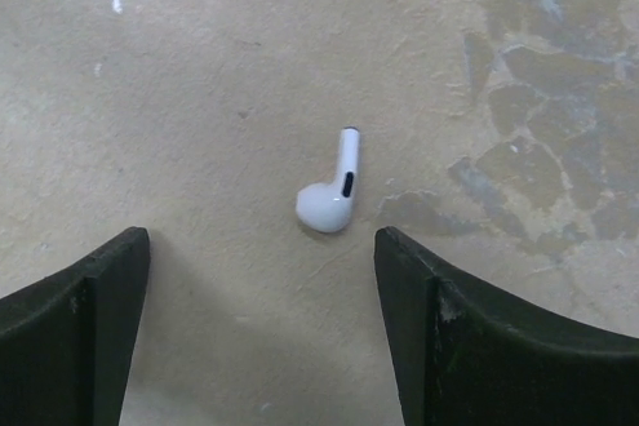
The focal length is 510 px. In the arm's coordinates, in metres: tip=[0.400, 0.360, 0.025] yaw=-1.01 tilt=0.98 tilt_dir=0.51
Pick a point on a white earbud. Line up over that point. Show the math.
White earbud: at (331, 191)
Going straight down, the gripper lands at: (259, 238)
Error right in the image ≈ 0.022 m
Error up in the image ≈ 0.014 m
Image right, in the arm's axes = (cos(yaw), sin(yaw)) = (cos(-1.01), sin(-1.01)) = (0.532, -0.847)
Image up, in the arm's axes = (-sin(yaw), cos(yaw)) = (0.847, 0.532)
Move = error right × image right + error up × image up = 0.022 × (0.532, -0.847) + 0.014 × (0.847, 0.532) = (0.024, -0.011) m
New position = tip + move = (0.400, 0.360) + (0.024, -0.011) = (0.424, 0.349) m
Length of the move = √(0.024² + (-0.011)²) = 0.026 m
Lined up to begin with (within 0.02 m)? 0.026 ≥ 0.02, so no
